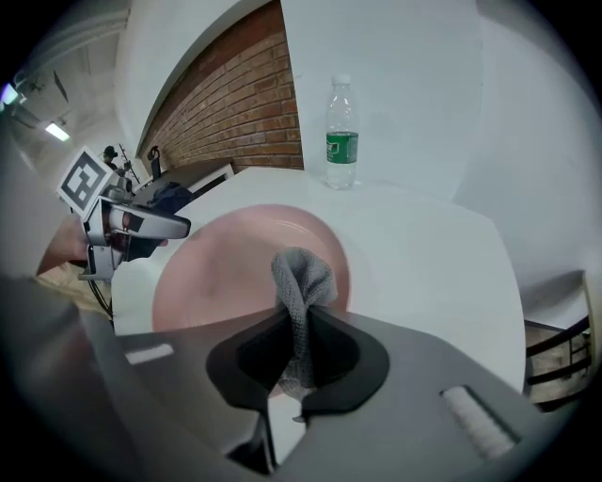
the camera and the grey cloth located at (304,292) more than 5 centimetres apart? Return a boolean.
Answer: True
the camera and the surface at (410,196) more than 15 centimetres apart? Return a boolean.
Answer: True
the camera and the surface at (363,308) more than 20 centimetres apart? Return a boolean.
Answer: False
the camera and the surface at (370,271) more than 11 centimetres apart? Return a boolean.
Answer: True
